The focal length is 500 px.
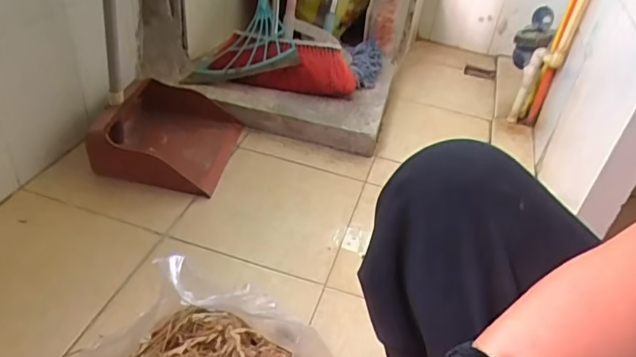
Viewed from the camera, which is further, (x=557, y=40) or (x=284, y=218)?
(x=557, y=40)

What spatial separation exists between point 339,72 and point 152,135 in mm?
471

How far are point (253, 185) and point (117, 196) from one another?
258 mm

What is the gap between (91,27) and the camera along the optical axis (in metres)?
0.933

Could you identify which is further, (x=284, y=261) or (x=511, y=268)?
(x=284, y=261)

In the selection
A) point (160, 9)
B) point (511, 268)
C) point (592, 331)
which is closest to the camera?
point (592, 331)

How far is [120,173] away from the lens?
98.6cm

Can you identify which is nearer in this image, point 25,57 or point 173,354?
point 173,354

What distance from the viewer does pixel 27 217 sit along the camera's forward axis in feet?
2.944

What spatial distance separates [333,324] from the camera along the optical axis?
0.784 m

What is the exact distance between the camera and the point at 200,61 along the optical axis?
141.9cm

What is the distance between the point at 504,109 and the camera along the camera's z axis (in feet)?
4.943

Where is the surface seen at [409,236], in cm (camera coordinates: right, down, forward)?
(6.3, 4.0, 34.8)

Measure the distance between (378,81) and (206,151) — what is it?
571 millimetres

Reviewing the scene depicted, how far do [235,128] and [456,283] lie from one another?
2.962 ft

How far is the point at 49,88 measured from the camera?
3.393 feet

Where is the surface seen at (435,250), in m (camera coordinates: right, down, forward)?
(0.080, 0.049, 0.341)

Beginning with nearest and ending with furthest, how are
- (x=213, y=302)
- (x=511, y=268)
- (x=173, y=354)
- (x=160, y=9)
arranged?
(x=511, y=268), (x=213, y=302), (x=173, y=354), (x=160, y=9)

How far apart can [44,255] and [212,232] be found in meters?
0.272

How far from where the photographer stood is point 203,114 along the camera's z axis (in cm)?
120.4

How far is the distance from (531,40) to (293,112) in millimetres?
704

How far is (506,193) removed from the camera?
343 mm

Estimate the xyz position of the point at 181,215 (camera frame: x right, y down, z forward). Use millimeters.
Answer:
(-257, 69, 943)
